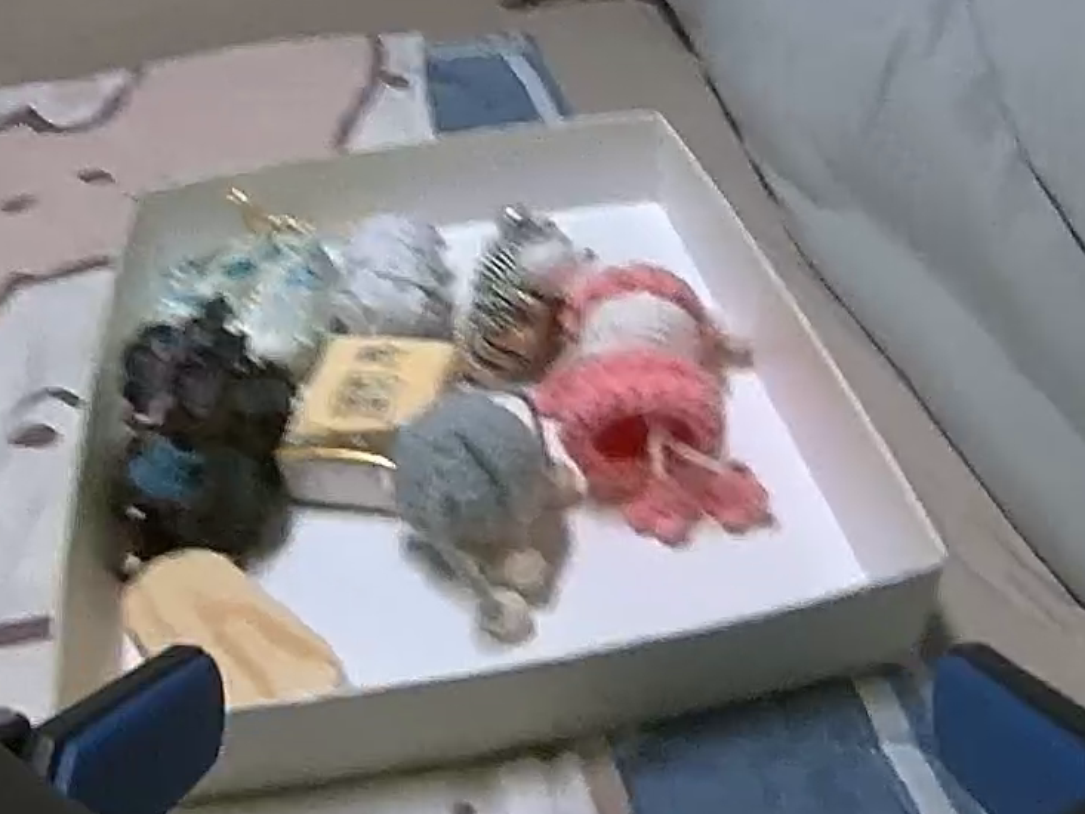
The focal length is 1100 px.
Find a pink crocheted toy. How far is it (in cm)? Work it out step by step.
Pixel: (634, 400)
Endpoints: (550, 421), (724, 390)
Apparent size = √((724 - 550)² + (421 - 390)²) = 177 px
Real size ≈ 6.1 cm
Depth = focal length × real size / apparent size = 1100 × 6.1 / 177 = 37.9 cm
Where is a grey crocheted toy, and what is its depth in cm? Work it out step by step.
Pixel: (477, 487)
Endpoints: (427, 411), (550, 585)
Apparent size = √((550 - 427)² + (585 - 411)²) = 213 px
Real size ≈ 7.1 cm
Depth = focal length × real size / apparent size = 1100 × 7.1 / 213 = 36.7 cm
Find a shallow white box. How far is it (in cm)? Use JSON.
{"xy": [715, 647], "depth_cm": 31.0}
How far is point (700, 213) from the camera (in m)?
0.51
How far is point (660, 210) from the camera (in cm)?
56.9
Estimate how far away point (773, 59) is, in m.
0.61
